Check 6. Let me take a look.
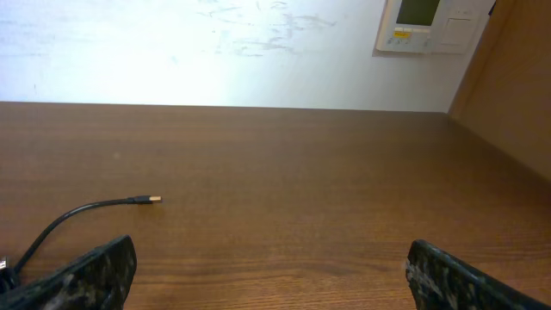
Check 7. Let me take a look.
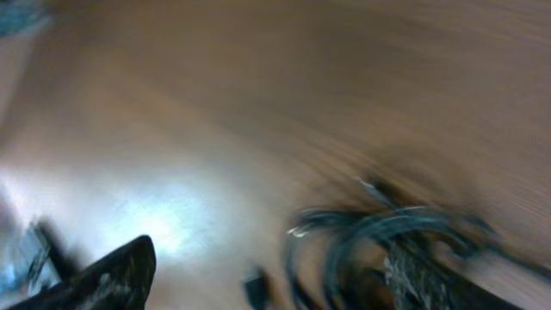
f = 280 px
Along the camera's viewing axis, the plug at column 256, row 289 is 279 mm out.
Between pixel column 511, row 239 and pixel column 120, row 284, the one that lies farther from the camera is pixel column 511, row 239.
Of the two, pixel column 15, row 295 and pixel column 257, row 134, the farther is pixel column 15, row 295.
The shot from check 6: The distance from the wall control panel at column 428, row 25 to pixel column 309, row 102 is 286 mm.
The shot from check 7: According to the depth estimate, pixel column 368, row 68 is 263 mm from the camera.
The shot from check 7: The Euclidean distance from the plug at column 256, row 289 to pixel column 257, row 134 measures 161 mm.
